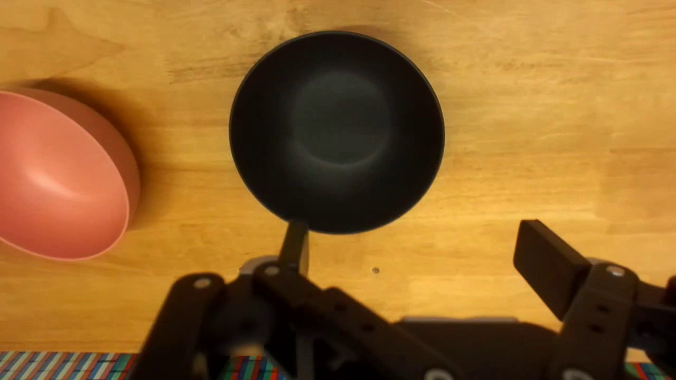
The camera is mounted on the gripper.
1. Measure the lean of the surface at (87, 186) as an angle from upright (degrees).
About 84°
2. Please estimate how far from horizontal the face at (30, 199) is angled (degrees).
About 57°
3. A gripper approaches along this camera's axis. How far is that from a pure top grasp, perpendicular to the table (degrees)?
About 29°
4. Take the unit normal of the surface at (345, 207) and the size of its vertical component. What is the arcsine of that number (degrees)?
About 14°
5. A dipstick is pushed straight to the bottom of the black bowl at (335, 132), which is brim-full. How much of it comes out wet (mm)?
About 62 mm
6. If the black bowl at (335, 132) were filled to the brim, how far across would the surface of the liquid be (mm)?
About 159 mm
